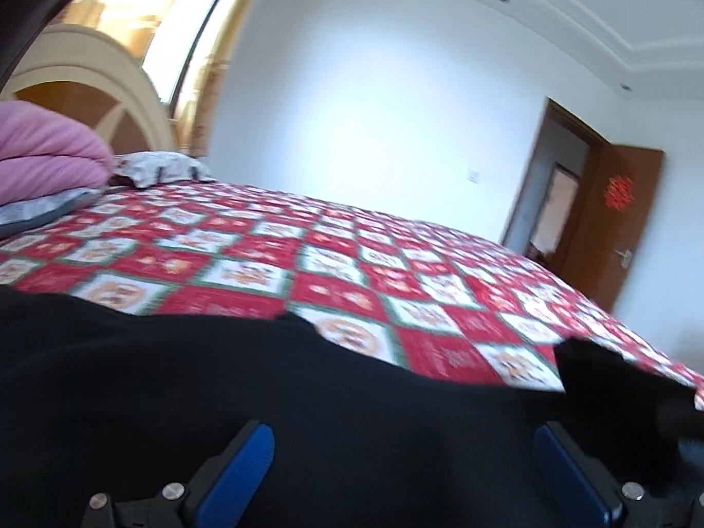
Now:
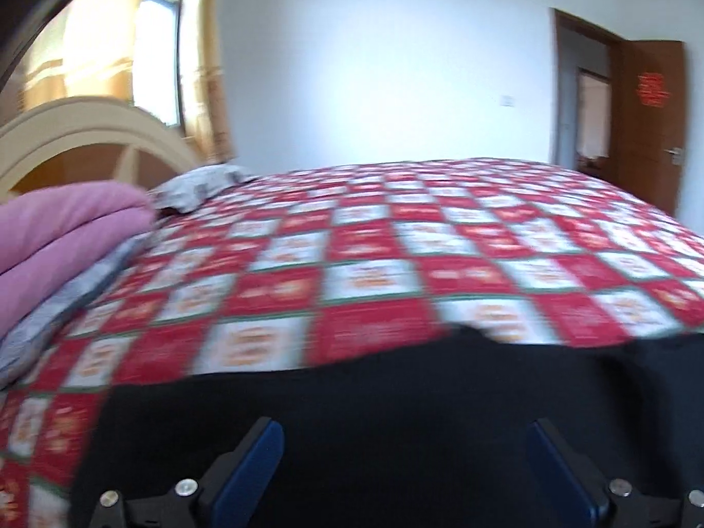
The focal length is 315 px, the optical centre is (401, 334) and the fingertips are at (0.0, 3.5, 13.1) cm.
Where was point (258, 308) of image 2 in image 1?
[141, 271]
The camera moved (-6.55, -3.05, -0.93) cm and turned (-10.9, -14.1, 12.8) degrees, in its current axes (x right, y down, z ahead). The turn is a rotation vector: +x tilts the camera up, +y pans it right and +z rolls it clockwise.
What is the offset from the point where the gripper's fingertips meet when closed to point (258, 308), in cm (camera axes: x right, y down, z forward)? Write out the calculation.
In image 1: (141, 271)
Lens distortion: too large to triangulate
Depth ≈ 26.9 cm
Right of the camera ≈ -13.2 cm
Down from the camera ≈ -2.4 cm
From the fingertips = (right, down, depth) − fingertips = (-13.2, -2.4, 26.9) − (0.0, 3.5, 13.1) = (-13.2, -5.9, 13.8) cm
Would the fingertips close on that exact spot? no
